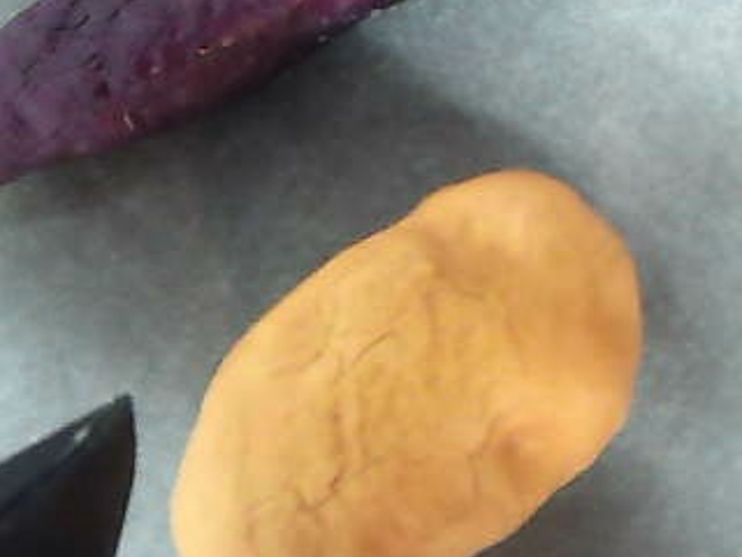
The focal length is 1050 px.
| forward distance from the jaw tips along the gripper's pointing direction to the orange-brown potato | 0.030 m. |
